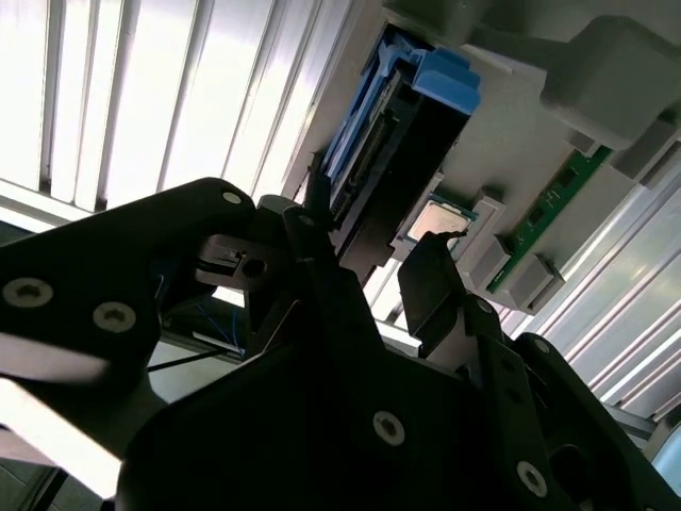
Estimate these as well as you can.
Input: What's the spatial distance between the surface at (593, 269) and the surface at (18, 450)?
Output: 34 centimetres.
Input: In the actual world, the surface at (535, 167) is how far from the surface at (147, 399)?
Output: 26 centimetres.
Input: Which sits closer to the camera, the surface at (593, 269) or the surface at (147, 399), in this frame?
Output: The surface at (147, 399).
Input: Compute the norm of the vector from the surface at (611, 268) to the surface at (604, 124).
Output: 24 centimetres.
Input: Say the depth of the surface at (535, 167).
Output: 26 centimetres.
